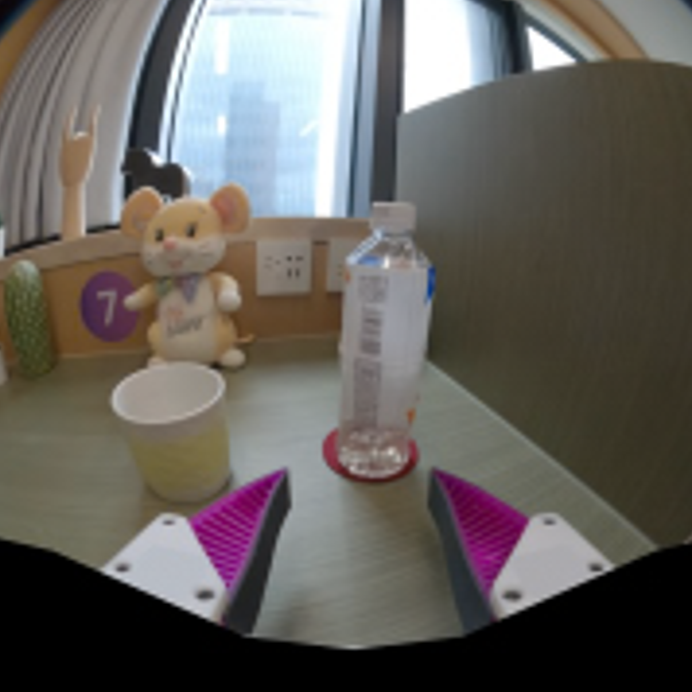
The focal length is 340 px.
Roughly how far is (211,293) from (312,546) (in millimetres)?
345

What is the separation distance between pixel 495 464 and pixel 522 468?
0.093ft

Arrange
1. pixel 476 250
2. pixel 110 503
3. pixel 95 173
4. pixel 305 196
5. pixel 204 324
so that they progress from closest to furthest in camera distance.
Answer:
pixel 110 503, pixel 476 250, pixel 204 324, pixel 95 173, pixel 305 196

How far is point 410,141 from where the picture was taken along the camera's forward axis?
472 millimetres

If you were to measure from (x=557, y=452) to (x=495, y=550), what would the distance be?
25.8 cm

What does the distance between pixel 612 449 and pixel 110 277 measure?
0.67m

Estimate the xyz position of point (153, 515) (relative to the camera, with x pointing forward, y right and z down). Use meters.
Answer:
(0.209, -0.151, 0.132)

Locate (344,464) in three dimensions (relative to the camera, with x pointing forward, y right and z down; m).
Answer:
(0.282, -0.002, 0.102)

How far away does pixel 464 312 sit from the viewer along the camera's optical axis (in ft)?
1.35

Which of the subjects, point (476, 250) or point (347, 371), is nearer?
point (347, 371)

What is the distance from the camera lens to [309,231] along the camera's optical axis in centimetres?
52.1

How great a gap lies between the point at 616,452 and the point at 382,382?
21.6 cm

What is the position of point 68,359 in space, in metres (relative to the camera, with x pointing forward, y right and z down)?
(0.440, -0.486, 0.026)

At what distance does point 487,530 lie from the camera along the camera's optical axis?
3.72 inches

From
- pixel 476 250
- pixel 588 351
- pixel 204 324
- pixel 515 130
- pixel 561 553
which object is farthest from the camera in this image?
pixel 204 324

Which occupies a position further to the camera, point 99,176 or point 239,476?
point 99,176

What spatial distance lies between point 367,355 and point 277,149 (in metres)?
1.07

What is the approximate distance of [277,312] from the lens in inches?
21.72

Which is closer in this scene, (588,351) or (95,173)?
(588,351)

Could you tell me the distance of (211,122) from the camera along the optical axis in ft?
2.91

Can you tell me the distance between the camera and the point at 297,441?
1.051 feet

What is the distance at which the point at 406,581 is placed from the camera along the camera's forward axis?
17.8 centimetres

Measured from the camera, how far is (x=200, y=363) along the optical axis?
1.418ft
